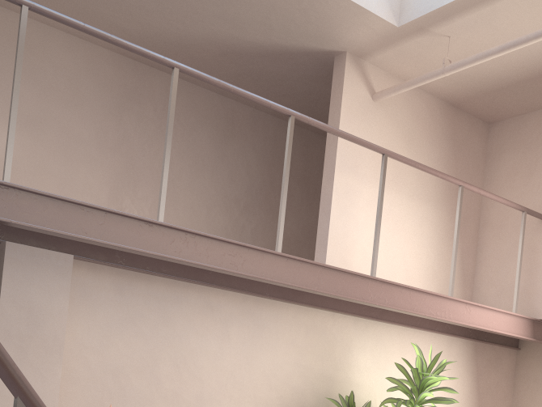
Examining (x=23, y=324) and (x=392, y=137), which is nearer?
(x=23, y=324)

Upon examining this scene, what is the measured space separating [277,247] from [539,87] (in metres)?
3.24

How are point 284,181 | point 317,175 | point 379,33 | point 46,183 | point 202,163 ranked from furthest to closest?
point 317,175, point 202,163, point 46,183, point 379,33, point 284,181

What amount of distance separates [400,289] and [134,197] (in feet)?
9.47

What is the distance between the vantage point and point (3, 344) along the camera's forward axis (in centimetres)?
446

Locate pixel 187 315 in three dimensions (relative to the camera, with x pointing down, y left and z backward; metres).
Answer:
(0.80, 0.61, -5.37)

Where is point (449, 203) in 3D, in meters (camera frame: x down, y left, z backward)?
(-0.01, -1.74, -7.26)

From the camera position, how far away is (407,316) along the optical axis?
6589 millimetres

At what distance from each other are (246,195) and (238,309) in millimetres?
2546

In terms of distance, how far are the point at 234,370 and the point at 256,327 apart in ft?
1.27

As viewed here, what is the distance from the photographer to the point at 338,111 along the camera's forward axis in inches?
262

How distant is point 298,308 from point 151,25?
270 cm

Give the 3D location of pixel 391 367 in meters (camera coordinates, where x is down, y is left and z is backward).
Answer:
(1.43, -1.07, -6.41)

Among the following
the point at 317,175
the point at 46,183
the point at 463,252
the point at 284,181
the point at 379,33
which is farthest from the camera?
the point at 317,175

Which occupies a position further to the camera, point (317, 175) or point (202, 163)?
point (317, 175)

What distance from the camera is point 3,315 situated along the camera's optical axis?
4.49 meters

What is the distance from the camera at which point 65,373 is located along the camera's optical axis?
15.8 feet

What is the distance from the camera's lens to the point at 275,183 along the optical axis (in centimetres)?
825

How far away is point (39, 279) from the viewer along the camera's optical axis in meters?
4.65

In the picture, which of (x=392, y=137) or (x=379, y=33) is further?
(x=392, y=137)

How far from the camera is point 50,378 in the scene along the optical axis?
15.0 ft

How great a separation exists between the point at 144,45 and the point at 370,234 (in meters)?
2.61

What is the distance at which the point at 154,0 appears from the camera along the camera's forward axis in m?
6.44
